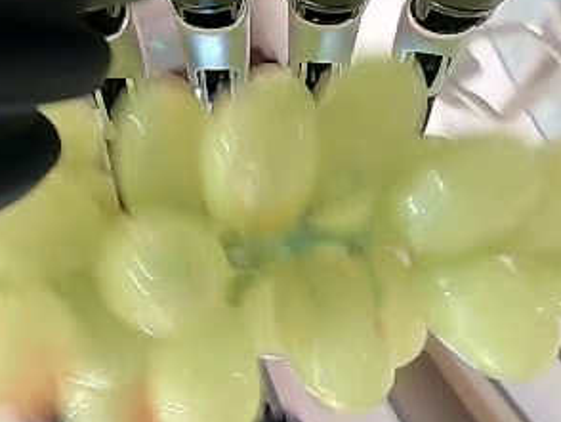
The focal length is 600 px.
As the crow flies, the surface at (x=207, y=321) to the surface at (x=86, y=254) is 26 millimeters.
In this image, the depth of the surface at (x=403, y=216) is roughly 105 millimeters.
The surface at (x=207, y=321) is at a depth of 104 millimeters.
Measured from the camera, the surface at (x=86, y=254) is 110 millimeters away.
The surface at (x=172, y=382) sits 98 millimeters from the camera.
